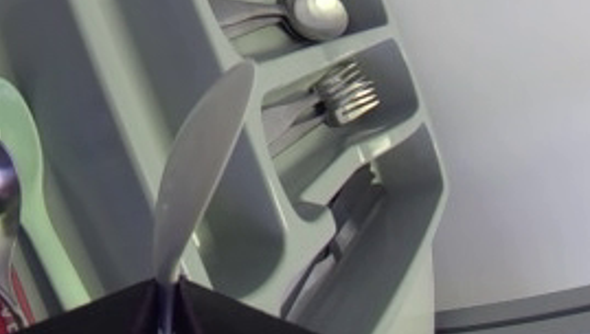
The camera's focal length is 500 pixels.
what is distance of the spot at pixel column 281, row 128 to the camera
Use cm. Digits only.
27.0
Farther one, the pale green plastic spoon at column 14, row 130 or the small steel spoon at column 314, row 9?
small steel spoon
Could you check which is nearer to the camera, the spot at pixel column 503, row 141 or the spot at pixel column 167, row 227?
spot at pixel column 167, row 227
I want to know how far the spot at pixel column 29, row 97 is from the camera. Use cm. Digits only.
13.2
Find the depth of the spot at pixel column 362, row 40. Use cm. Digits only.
31.6
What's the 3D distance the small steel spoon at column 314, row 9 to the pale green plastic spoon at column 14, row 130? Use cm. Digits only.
24.7
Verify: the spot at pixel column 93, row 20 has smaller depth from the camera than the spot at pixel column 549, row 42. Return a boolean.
true
